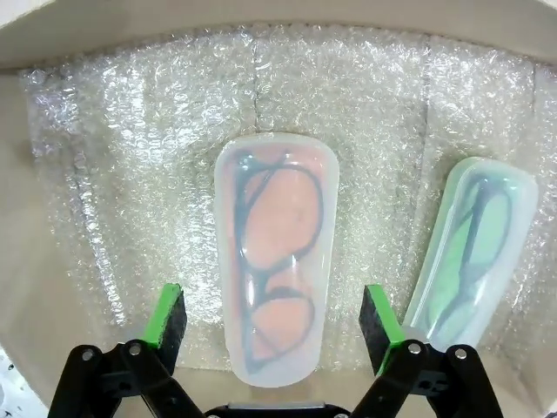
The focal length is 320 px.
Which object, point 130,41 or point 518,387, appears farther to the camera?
point 518,387

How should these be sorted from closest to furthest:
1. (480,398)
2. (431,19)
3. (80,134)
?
(480,398) → (431,19) → (80,134)

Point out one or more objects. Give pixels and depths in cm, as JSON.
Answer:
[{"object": "cardboard carton", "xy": [16, 243], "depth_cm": 12.6}, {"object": "mint-green case", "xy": [471, 252], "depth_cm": 16.0}, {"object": "pale pink case", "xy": [276, 252], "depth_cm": 17.6}]

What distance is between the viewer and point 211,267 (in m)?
0.194

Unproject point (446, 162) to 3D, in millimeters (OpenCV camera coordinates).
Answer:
(98, -31, 165)

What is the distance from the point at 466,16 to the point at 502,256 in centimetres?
14.2

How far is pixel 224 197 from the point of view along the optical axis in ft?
0.536

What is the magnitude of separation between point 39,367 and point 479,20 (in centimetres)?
28.6

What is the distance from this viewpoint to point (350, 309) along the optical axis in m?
0.206

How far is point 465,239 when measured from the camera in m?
0.158

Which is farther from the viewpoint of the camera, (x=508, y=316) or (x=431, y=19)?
(x=508, y=316)

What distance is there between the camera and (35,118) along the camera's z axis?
5.22 inches

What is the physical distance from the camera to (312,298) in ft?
0.640

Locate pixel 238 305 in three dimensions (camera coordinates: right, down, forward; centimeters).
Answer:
(-2.5, 5.6, 19.0)

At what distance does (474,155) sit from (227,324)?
191 millimetres

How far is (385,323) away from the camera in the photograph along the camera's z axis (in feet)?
0.354

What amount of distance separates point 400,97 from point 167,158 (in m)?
0.132

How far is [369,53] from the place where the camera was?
0.141m
